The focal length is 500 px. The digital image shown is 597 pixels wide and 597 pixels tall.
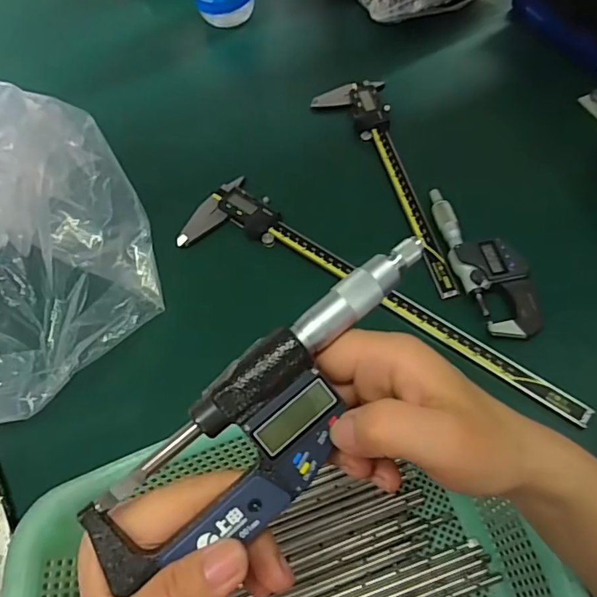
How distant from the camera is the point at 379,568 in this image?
0.315 metres

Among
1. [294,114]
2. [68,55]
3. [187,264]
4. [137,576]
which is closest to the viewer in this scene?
[137,576]

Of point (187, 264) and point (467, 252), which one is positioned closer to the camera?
point (467, 252)

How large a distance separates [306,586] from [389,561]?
56mm

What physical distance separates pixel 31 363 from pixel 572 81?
0.605 metres

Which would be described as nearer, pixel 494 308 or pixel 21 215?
pixel 494 308

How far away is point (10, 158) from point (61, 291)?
15.5cm

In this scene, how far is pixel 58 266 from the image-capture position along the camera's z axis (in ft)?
1.401

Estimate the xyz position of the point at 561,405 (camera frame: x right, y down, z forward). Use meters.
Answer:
(0.200, 0.081, 0.355)

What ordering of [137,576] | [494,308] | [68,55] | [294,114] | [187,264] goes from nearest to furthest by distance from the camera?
[137,576]
[494,308]
[187,264]
[294,114]
[68,55]

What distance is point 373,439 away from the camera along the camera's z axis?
0.567ft

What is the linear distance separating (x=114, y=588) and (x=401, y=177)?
0.414 m

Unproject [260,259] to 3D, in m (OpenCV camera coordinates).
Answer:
(-0.032, -0.034, 0.472)

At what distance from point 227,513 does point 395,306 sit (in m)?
0.264

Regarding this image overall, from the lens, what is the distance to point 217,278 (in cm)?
47.0

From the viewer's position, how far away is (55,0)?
783mm

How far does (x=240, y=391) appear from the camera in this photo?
19.2cm

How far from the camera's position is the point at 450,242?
0.435m

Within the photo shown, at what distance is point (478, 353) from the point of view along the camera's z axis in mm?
384

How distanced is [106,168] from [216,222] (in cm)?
10.6

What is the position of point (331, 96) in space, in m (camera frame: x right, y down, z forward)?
(0.040, -0.218, 0.559)

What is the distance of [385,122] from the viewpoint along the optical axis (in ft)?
1.710

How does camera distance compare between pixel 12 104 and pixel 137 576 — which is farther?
pixel 12 104
